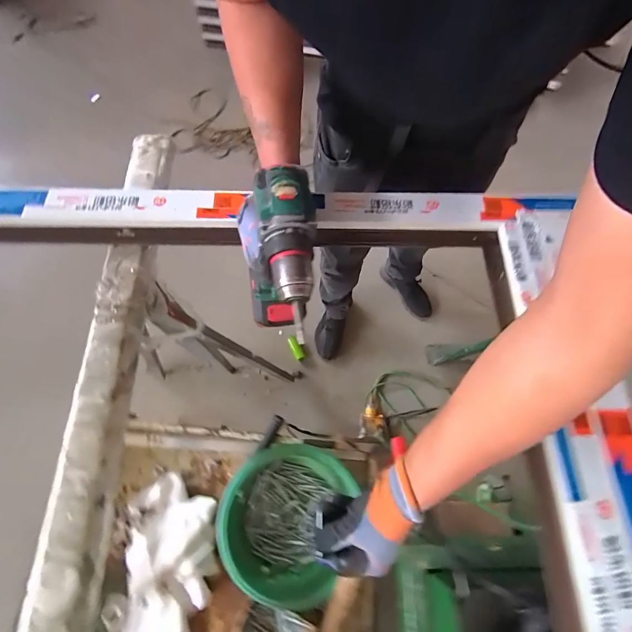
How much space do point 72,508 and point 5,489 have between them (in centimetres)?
160.7

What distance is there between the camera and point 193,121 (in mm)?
2037

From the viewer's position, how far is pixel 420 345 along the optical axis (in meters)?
1.329

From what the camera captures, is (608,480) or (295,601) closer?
(608,480)

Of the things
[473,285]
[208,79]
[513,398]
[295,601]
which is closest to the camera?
[513,398]

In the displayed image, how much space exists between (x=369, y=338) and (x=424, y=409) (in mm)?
330

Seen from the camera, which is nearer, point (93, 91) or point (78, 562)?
point (78, 562)

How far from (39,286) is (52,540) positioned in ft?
4.869

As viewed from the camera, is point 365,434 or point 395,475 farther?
point 365,434

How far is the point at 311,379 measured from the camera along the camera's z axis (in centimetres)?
128.6

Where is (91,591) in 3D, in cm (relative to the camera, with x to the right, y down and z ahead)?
(-25.6, 31.4, 38.8)

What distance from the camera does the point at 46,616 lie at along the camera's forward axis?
350 millimetres

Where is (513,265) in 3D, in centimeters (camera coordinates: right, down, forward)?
(26.3, -6.8, 45.3)

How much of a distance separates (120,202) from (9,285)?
1.317 m

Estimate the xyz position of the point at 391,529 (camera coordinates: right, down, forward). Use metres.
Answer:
(0.077, 0.218, 0.347)

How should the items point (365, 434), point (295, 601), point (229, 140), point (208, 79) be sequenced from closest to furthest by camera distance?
point (295, 601) → point (365, 434) → point (229, 140) → point (208, 79)

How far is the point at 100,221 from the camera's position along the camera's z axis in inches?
17.88

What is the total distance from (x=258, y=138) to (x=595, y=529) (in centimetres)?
57.4

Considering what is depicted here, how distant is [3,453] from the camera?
1.407 meters

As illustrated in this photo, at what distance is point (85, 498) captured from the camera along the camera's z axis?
390 millimetres

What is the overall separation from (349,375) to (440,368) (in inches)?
13.27

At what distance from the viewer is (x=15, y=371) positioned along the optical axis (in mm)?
1415

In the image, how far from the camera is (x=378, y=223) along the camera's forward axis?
1.570ft
